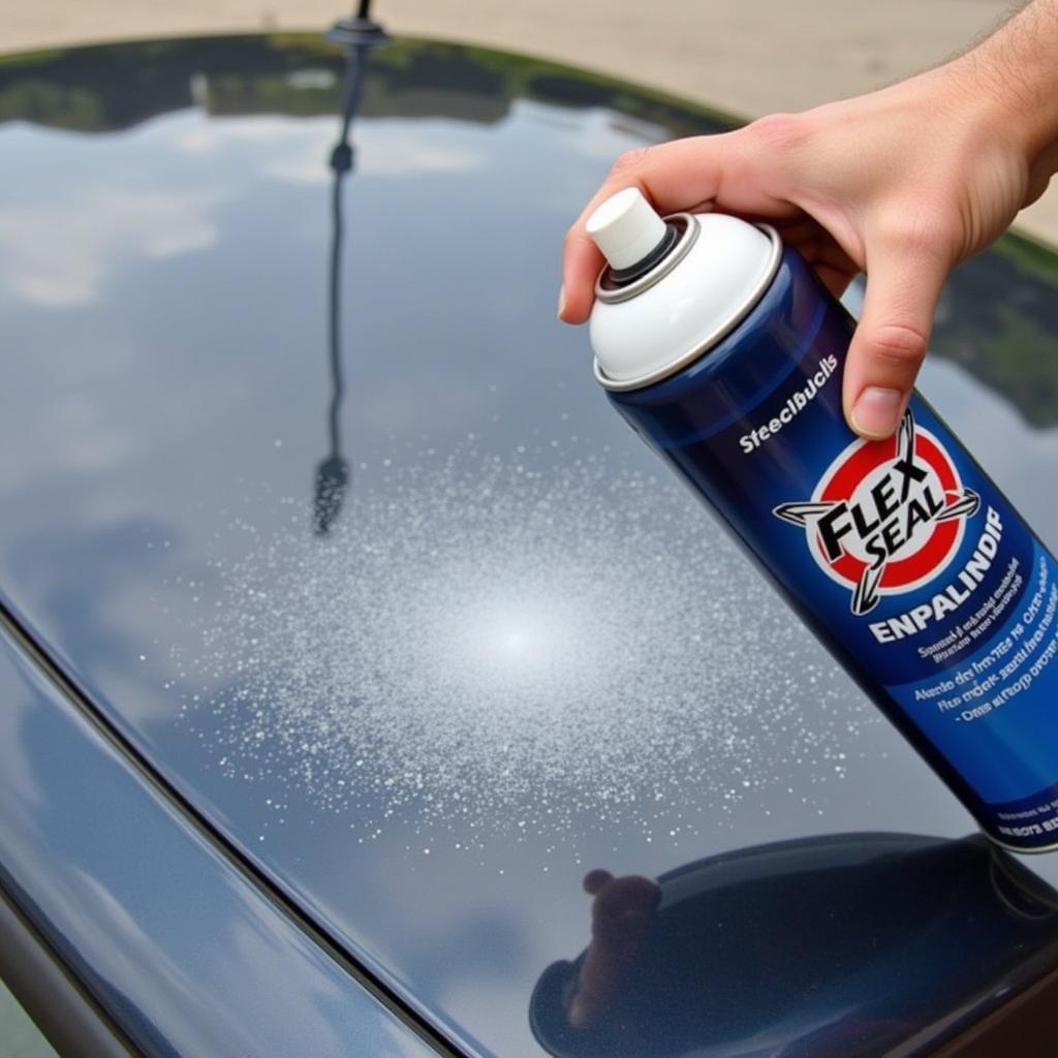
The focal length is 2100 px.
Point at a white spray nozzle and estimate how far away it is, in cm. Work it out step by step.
Pixel: (625, 227)
Endpoints: (617, 268), (634, 187)
Apparent size = sqrt((634 - 617)^2 + (268 - 187)^2) = 83 px
Actual size: about 2.4 cm
Depth = focal length * actual size / apparent size = 2100 * 2.4 / 83 = 60.7 cm
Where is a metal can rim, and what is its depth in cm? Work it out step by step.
Pixel: (714, 334)
Endpoints: (604, 386), (774, 229)
Apparent size = sqrt((774 - 604)^2 + (386 - 229)^2) = 231 px
Actual size: about 6.5 cm
Depth = focal length * actual size / apparent size = 2100 * 6.5 / 231 = 59.1 cm
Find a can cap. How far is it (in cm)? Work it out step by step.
Pixel: (672, 291)
Endpoints: (596, 363), (744, 221)
Apparent size = sqrt((744 - 596)^2 + (363 - 221)^2) = 205 px
Actual size: about 5.8 cm
Depth = focal length * actual size / apparent size = 2100 * 5.8 / 205 = 59.4 cm
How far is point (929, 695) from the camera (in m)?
0.61
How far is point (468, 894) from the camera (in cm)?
60.5
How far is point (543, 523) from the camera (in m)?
0.73
